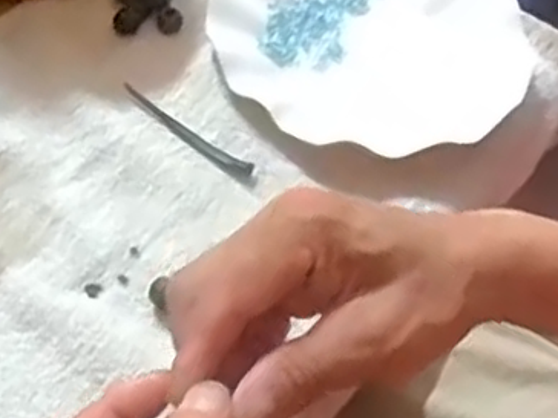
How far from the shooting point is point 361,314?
13.11 inches

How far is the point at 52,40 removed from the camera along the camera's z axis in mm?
537

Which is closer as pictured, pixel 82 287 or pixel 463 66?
pixel 82 287

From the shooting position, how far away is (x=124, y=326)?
1.410 ft

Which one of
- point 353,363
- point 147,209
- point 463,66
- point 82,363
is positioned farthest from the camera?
point 463,66

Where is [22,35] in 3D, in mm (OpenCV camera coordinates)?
(-151, -102, 536)

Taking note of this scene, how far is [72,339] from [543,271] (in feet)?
0.676

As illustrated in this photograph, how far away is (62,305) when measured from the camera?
43.4cm

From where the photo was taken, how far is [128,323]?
431mm

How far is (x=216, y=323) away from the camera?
329 millimetres

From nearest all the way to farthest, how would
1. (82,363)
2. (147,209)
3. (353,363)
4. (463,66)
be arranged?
(353,363) < (82,363) < (147,209) < (463,66)

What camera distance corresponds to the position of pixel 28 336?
423 millimetres

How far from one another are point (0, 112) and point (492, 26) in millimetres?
283

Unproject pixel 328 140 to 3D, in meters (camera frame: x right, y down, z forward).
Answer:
(0.026, -0.036, 0.489)

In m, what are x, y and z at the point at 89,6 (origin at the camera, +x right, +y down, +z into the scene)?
(-0.115, -0.123, 0.555)

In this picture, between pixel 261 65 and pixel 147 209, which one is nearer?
pixel 147 209

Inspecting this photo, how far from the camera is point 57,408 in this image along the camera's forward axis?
0.402 meters

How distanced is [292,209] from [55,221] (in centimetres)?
17.1

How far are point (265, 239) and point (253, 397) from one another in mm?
56

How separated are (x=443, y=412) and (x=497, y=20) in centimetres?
22.4

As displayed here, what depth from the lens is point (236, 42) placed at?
534mm

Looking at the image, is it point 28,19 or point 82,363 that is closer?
point 82,363

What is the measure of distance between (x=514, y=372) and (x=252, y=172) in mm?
173
